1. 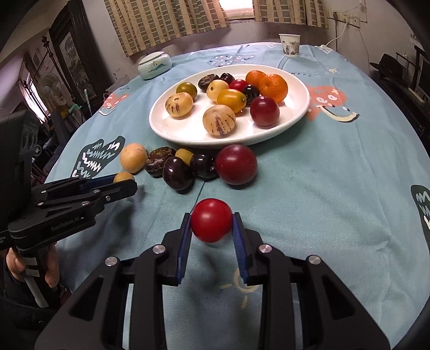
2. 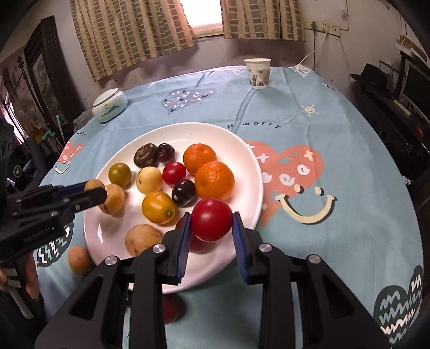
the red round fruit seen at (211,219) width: 2.9 centimeters.
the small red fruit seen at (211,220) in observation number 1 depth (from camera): 10.5 centimeters.
